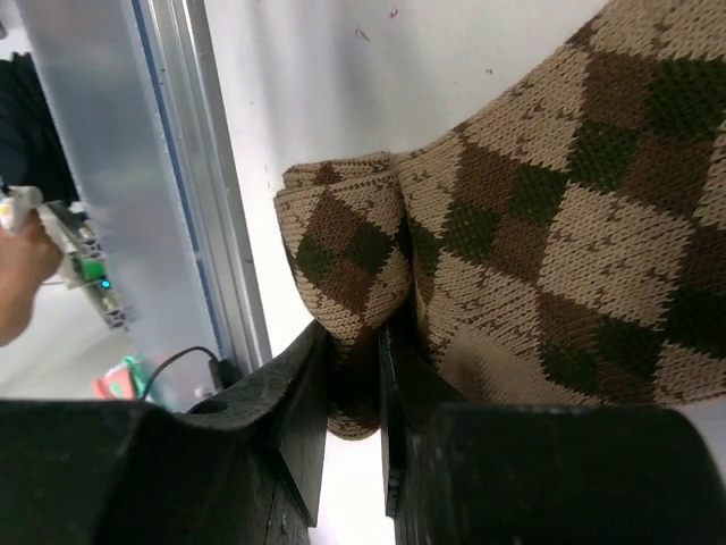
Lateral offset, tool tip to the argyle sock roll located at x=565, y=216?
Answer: Roughly 4.4 cm right for the argyle sock roll located at x=565, y=216.
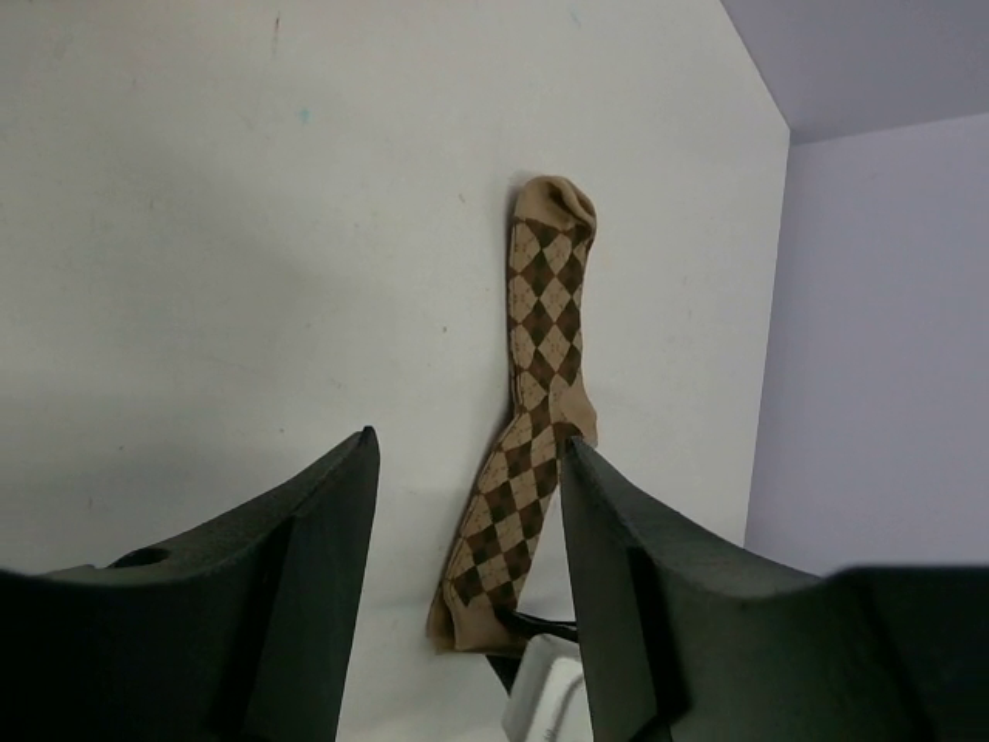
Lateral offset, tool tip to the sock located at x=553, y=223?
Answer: Roughly 4.3 cm right for the sock located at x=553, y=223.
